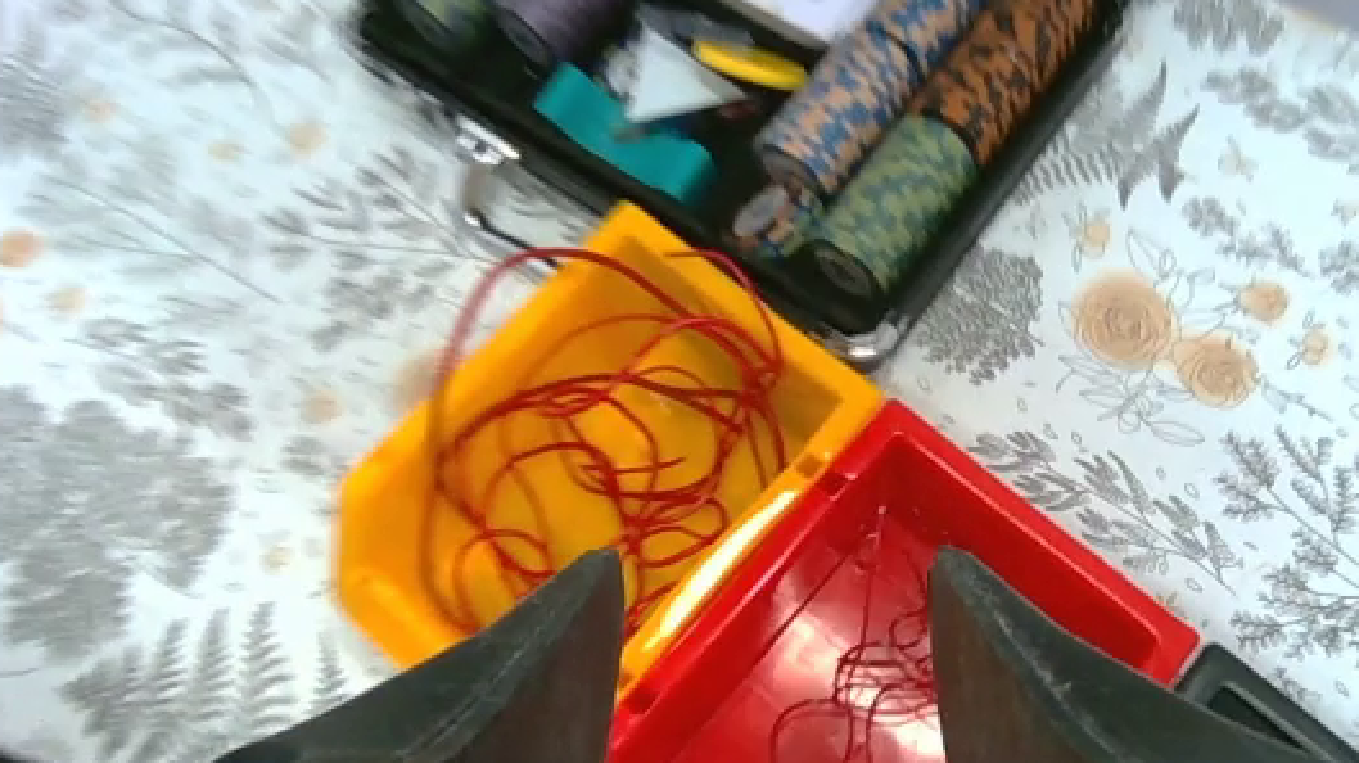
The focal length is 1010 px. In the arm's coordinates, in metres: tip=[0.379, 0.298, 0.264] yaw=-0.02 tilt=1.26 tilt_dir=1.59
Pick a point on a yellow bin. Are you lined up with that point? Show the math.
Yellow bin: pixel (825, 404)
Going straight down, the gripper lands at: (845, 739)
Gap right in the image ≈ -0.002 m
Gap up in the image ≈ 0.103 m
Image right, in the arm's axes = (cos(yaw), sin(yaw)) = (cos(-0.02), sin(-0.02)) = (1.000, -0.020)
Image up, in the arm's axes = (-sin(yaw), cos(yaw)) = (0.020, 1.000)
Move = gap right × image right + gap up × image up = -0.002 × (1.000, -0.020) + 0.103 × (0.020, 1.000) = (0.000, 0.103) m
New position = tip + move = (0.379, 0.298) + (0.000, 0.103) = (0.379, 0.401) m
Distance to move = √(0.000² + 0.103²) = 0.103 m
Lined up (within 0.02 m)? 0.103 ≥ 0.02, so no
